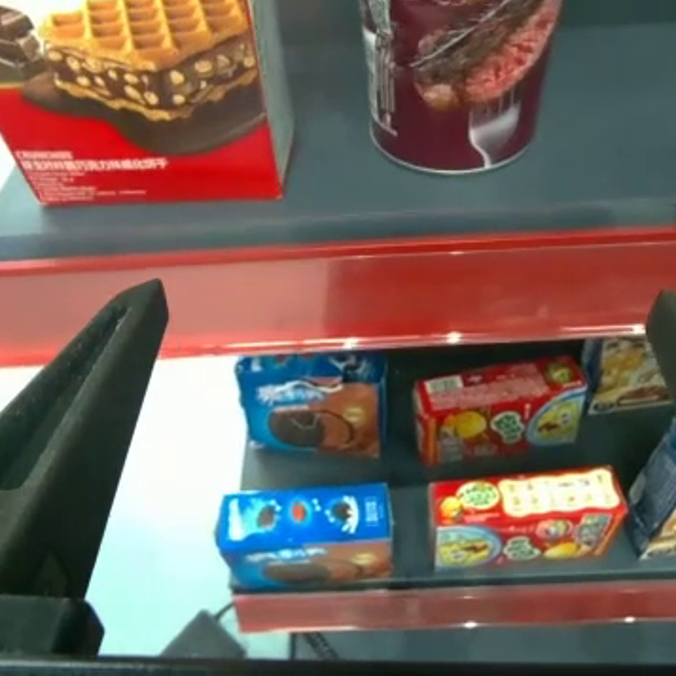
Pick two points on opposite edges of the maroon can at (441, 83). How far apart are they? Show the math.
Physical size ~ 6.2 cm
Opposite edges: (370, 83), (540, 83)
Size in pixels = 540 - 370 = 170 px
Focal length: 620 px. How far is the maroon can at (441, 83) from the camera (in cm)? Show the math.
Depth = focal length * physical size / size in pixels = 620 * 6.2 / 170 = 22.6 cm
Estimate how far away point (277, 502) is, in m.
0.51
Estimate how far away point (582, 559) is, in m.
0.55
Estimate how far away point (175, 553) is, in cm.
113.8
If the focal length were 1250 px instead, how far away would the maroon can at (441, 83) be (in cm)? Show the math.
Depth = focal length * physical size / size in pixels = 1250 * 6.2 / 170 = 45.6 cm
